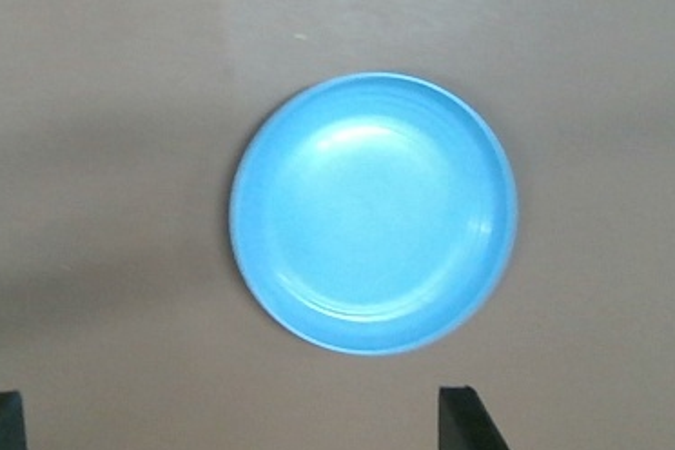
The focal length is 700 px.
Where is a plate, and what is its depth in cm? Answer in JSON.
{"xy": [372, 200], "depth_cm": 49.8}
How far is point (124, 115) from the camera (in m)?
0.483
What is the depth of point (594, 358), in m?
0.529
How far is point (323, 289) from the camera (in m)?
0.500
